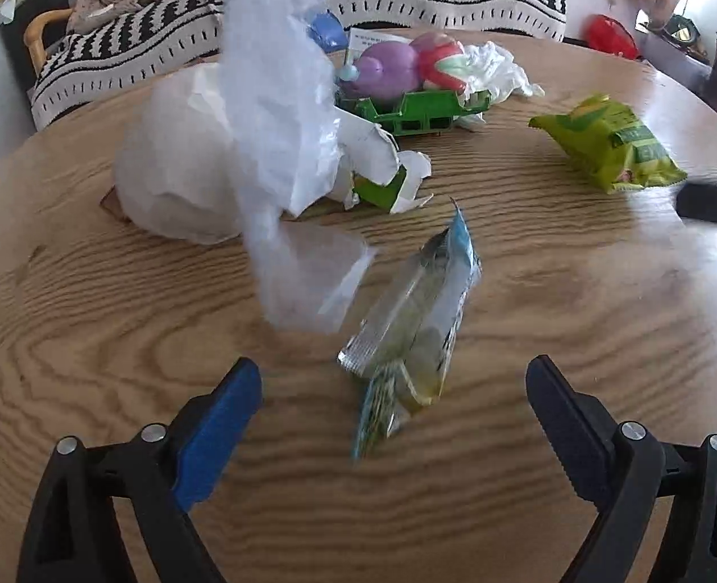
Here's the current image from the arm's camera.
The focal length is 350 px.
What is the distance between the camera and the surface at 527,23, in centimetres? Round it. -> about 70 cm
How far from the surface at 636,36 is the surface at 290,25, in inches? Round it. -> about 111 in
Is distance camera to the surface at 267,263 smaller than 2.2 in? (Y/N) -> N
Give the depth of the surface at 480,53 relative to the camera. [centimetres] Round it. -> about 20 cm
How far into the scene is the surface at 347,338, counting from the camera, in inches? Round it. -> about 5 in
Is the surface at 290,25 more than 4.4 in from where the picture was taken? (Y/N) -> N
